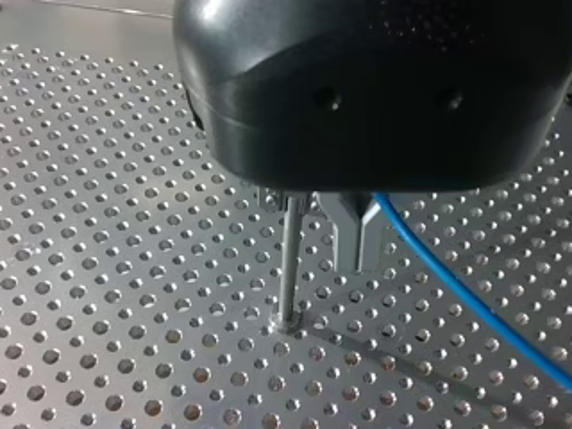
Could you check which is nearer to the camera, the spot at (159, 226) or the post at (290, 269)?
the post at (290, 269)
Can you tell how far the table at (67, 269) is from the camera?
~32.9 centimeters
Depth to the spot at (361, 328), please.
~31.2 centimeters
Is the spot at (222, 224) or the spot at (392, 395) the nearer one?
the spot at (392, 395)
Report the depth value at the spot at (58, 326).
~30.9 centimeters
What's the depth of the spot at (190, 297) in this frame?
~32.0 centimeters
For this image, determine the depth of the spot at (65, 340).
~30.1 centimeters
